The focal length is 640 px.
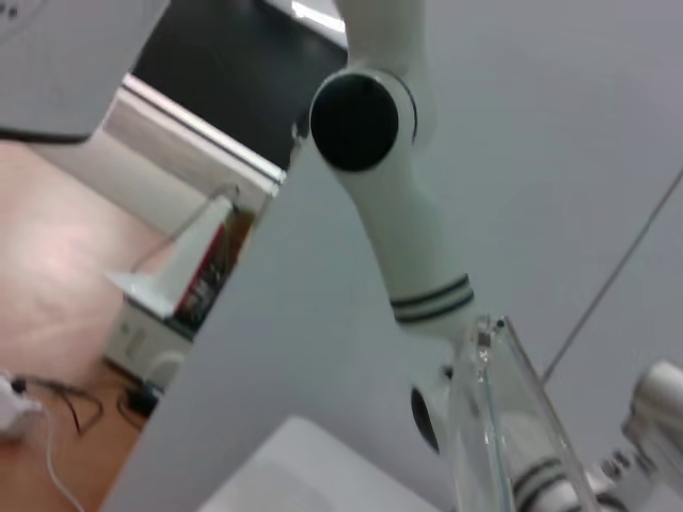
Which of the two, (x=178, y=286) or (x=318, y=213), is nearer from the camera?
(x=318, y=213)

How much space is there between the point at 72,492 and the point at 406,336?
3.652 feet

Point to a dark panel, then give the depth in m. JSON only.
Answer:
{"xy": [236, 53], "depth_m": 5.283}

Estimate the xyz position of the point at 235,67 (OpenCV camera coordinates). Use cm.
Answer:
(-92.3, -155.6, 529.3)

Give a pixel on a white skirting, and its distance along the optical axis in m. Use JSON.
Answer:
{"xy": [192, 132], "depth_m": 5.378}

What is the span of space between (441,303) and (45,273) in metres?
2.331

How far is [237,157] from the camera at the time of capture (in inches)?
210.68

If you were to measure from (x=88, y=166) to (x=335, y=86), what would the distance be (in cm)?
399.8

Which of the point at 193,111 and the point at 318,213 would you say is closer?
the point at 318,213

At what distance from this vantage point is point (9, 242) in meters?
2.472

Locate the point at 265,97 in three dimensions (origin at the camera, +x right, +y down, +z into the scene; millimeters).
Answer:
(-678, -1310, 5270)

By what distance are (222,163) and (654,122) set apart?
16.320ft

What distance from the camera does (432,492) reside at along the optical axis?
0.773 meters

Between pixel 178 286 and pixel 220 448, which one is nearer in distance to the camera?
pixel 220 448

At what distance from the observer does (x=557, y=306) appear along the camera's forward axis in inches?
28.49

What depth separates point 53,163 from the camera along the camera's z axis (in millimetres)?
3651

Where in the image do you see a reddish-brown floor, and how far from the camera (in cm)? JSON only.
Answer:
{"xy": [53, 277], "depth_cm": 243.0}

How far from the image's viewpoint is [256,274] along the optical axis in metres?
0.801

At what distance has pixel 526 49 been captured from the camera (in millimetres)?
703

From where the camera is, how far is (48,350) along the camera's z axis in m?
1.971
